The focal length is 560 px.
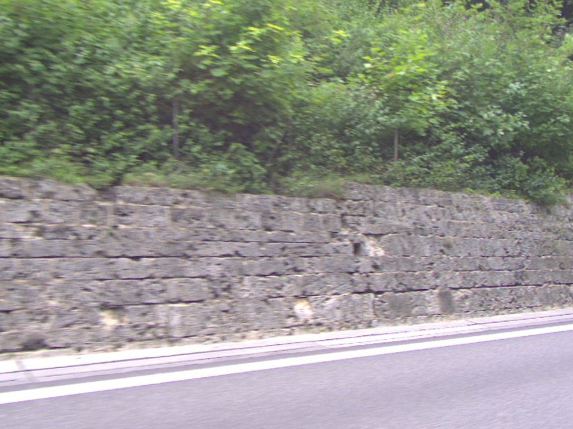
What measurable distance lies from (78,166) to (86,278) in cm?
152

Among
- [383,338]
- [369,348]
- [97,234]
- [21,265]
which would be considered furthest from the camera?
[383,338]

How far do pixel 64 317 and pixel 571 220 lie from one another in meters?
12.7

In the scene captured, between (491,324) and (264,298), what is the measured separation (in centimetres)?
452

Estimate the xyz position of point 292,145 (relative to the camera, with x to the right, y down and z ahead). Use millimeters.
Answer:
(64, -1087, 9371)

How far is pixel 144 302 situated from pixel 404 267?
508 cm

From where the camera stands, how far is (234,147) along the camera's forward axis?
8.94 m

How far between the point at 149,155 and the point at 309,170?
2830mm

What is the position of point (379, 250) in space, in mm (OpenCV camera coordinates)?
(1549, 603, 10035)

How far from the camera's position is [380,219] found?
10.2 metres

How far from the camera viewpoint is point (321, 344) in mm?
7921

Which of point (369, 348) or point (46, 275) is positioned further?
point (369, 348)

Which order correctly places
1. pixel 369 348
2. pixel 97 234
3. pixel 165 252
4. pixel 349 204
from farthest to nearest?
pixel 349 204 > pixel 369 348 > pixel 165 252 > pixel 97 234

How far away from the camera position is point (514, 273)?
40.9ft

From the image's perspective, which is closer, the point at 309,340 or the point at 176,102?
the point at 309,340

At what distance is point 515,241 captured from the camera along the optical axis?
12.8 m

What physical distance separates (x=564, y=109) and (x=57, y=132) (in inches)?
450

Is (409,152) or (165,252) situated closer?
(165,252)

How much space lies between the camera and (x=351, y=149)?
36.0ft

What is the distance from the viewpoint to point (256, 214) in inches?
329

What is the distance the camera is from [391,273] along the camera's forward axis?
9983 mm

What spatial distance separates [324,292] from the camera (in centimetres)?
887

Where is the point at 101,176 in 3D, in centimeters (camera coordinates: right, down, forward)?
(-241, -48, 702)
